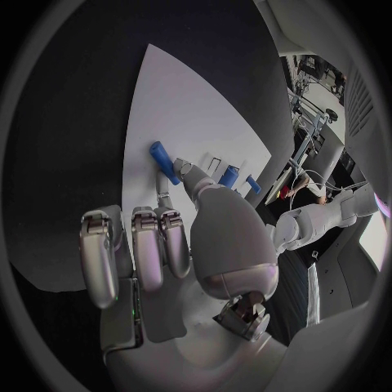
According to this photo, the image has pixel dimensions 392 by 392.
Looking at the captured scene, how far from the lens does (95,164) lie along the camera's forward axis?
0.274 ft

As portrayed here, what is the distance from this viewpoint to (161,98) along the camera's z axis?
0.279 ft

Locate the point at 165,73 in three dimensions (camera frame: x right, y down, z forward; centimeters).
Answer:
(-2.5, -8.7, 7.3)

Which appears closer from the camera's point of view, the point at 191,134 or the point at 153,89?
the point at 153,89

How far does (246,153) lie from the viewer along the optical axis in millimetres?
210

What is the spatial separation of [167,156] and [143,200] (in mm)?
63

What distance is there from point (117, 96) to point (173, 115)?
5.7 centimetres

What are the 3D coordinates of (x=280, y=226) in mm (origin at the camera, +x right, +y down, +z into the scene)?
(294, 83, 296)

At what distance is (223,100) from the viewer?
0.12m

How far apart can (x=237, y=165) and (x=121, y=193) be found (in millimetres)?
212

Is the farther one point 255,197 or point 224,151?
point 255,197

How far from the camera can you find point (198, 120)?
11.9 cm

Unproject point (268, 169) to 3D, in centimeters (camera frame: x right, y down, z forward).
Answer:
(29.7, -8.3, 37.2)

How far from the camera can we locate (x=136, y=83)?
2.61 inches

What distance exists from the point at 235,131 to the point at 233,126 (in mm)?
12

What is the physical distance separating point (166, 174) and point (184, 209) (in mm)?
92

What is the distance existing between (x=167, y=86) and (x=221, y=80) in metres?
0.07

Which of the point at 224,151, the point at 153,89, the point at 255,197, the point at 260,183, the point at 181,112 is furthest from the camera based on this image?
the point at 255,197

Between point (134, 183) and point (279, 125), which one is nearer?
point (134, 183)

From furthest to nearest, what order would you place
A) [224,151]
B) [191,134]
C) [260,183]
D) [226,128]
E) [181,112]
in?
[260,183] → [224,151] → [226,128] → [191,134] → [181,112]

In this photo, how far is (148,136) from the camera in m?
0.10

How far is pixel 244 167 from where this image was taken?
23.7 centimetres

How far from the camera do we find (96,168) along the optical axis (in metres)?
0.09
